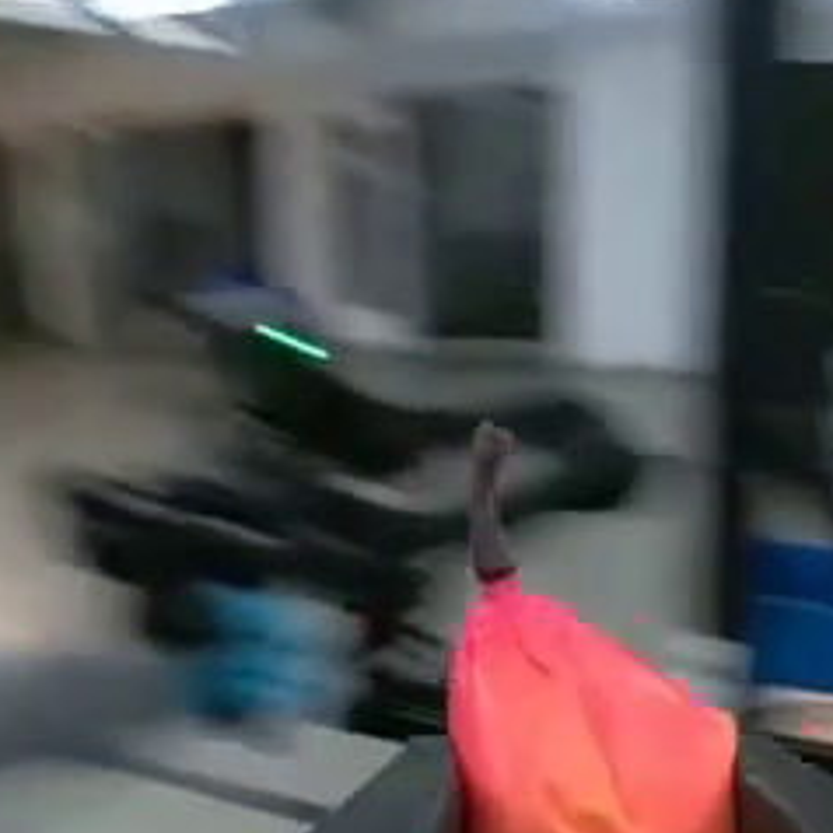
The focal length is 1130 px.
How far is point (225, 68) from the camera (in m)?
5.081
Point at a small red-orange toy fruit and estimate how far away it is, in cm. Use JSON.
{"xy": [593, 824], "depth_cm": 9.3}
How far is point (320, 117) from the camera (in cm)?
510.7
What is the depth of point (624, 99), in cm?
494.1
